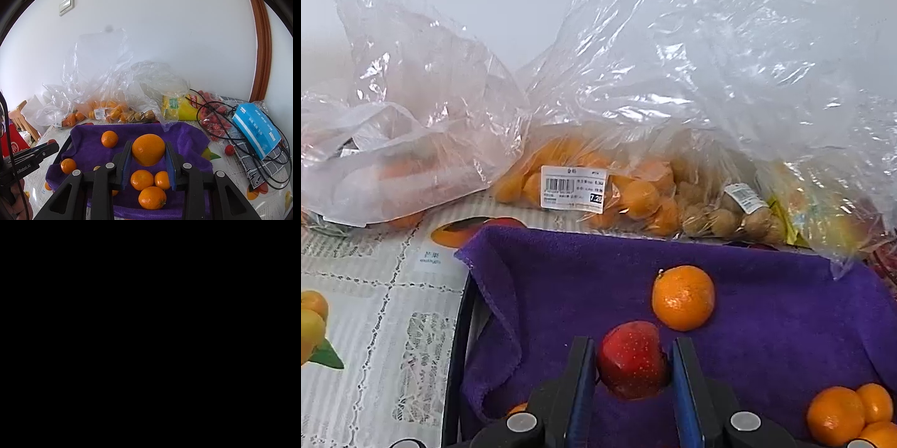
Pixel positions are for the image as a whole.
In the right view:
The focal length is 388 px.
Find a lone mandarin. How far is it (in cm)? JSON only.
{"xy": [682, 298], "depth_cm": 24.1}
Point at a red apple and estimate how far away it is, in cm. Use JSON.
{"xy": [632, 359], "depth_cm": 10.7}
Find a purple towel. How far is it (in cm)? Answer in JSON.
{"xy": [763, 317], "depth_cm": 29.0}
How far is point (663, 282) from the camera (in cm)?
24.9
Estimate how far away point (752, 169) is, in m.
0.336
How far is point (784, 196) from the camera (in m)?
0.324
